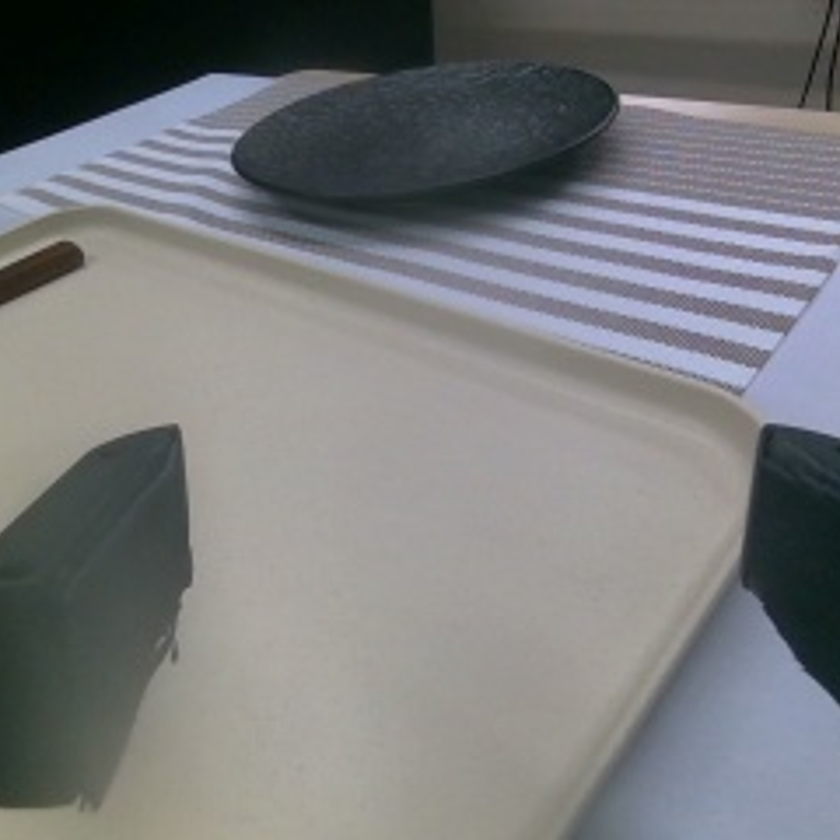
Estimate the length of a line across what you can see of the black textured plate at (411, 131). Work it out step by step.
Physical size ≈ 20.0 cm
Edge pixels: (237, 170), (610, 90)
Size in pixels = √((610 − 237)² + (170 − 90)²) = 381 px
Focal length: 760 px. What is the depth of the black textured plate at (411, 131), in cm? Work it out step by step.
Distance = focal length × physical size ÷ size in pixels = 760 × 20.0 ÷ 381 = 39.9 cm
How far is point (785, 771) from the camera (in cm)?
14.0
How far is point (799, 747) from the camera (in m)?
0.143
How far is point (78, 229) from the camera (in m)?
0.399
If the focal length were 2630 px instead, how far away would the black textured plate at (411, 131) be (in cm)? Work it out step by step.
Distance = focal length × physical size ÷ size in pixels = 2630 × 20.0 ÷ 381 = 138.1 cm
